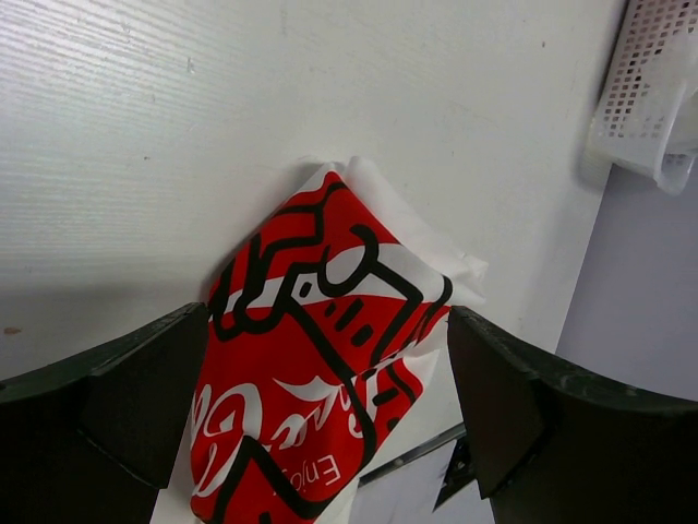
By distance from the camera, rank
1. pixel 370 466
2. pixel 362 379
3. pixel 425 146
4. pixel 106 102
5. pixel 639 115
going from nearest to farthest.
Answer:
pixel 106 102
pixel 362 379
pixel 425 146
pixel 370 466
pixel 639 115

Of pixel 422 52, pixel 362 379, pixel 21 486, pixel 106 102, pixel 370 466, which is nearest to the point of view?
pixel 21 486

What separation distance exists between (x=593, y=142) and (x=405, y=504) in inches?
22.38

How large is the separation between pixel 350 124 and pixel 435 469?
0.479 metres

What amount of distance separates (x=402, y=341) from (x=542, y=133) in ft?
1.375

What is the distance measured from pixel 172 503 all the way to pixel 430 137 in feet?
1.118

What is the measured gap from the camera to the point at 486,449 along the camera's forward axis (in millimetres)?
108

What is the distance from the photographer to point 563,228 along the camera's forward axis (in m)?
0.660

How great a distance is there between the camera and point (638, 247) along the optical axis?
762 mm

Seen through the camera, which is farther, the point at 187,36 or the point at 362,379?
the point at 362,379

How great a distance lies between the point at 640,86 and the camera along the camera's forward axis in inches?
22.05

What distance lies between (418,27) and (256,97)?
0.502ft

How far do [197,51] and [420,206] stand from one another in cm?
22.8

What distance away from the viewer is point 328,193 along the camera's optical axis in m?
0.247

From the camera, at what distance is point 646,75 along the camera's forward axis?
0.555m

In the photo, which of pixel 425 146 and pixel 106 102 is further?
pixel 425 146

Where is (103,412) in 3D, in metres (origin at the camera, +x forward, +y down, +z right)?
(0.086, 0.030, -0.048)

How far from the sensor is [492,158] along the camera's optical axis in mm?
450

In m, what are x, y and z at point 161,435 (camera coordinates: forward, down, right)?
(0.114, 0.045, -0.048)

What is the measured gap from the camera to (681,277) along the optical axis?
0.723 meters

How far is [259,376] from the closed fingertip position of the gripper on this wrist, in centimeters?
8.7

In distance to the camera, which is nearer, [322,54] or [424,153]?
[322,54]

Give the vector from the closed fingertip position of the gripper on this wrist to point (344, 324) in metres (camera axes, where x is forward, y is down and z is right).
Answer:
(0.058, 0.012, 0.007)

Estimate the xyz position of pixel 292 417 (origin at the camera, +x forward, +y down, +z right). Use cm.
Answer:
(20.9, 7.4, -2.3)

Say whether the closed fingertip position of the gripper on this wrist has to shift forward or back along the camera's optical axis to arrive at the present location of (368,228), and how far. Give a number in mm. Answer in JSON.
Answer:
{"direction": "forward", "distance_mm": 72}

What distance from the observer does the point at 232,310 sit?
0.237m

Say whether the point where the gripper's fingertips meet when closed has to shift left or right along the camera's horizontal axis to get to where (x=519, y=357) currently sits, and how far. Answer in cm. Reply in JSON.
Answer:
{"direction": "right", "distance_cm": 4.5}
